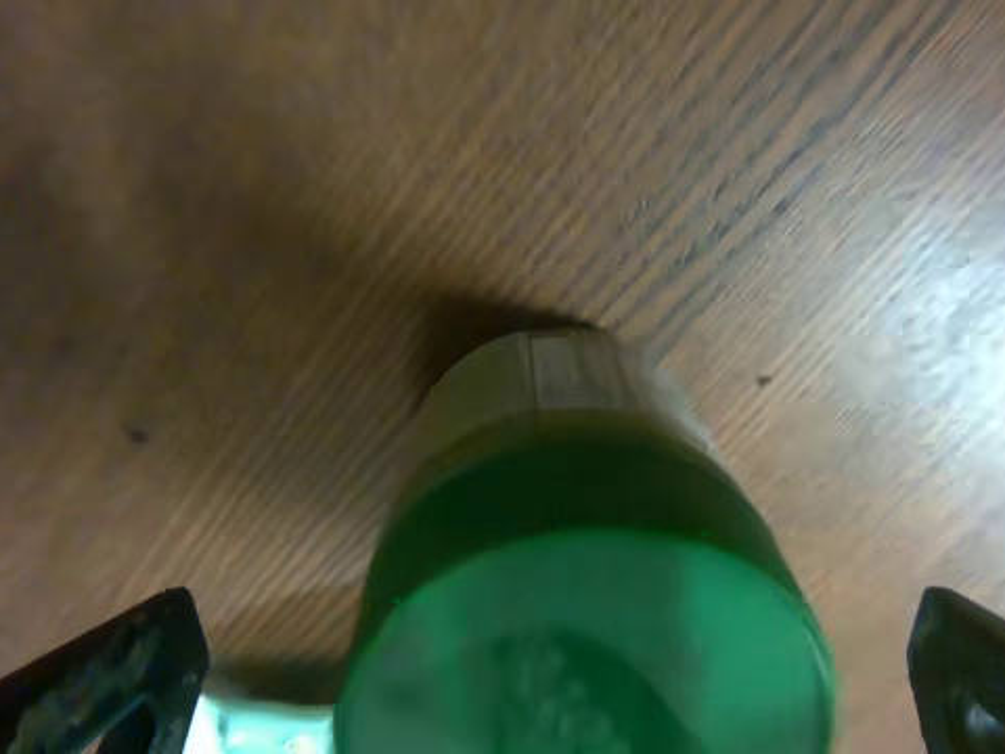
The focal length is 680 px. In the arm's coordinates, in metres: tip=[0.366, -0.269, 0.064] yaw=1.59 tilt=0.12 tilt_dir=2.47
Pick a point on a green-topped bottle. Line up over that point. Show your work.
Green-topped bottle: pixel (572, 493)
Going straight down, the gripper lands at: (559, 624)
Error right in the picture ≈ 0.001 m
Error up in the picture ≈ 0.024 m
Picture right, in the arm's axes = (cos(yaw), sin(yaw)) = (cos(1.59), sin(1.59)) = (-0.019, 1.000)
Picture up, in the arm's axes = (-sin(yaw), cos(yaw)) = (-1.000, -0.019)
Move = error right × picture right + error up × picture up = 0.001 × (-0.019, 1.000) + 0.024 × (-1.000, -0.019) = (-0.024, 0.001) m
New position = tip + move = (0.366, -0.269) + (-0.024, 0.001) = (0.342, -0.268) m
Distance to move = √((-0.024)² + 0.001²) = 0.024 m
Already lined up (within 0.02 m)? 0.024 ≥ 0.02, so no
